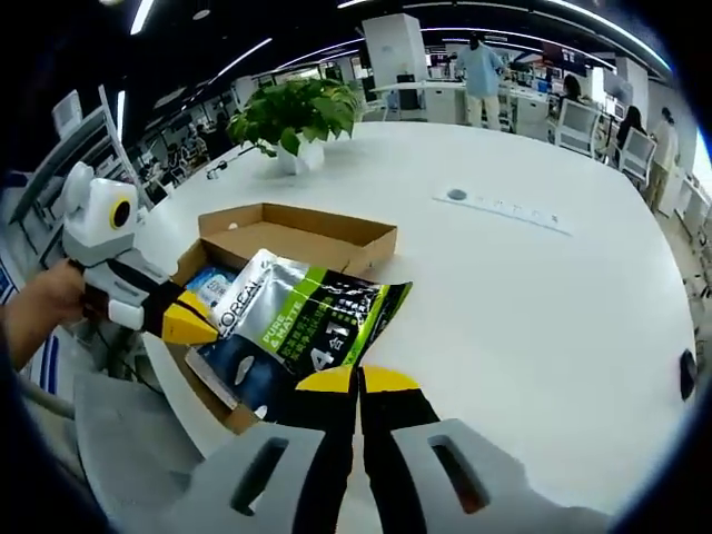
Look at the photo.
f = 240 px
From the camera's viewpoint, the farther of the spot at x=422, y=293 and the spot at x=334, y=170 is the spot at x=334, y=170.
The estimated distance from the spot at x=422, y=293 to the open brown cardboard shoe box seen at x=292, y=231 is 24.6cm.
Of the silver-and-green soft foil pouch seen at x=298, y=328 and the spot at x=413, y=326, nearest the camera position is the silver-and-green soft foil pouch seen at x=298, y=328.
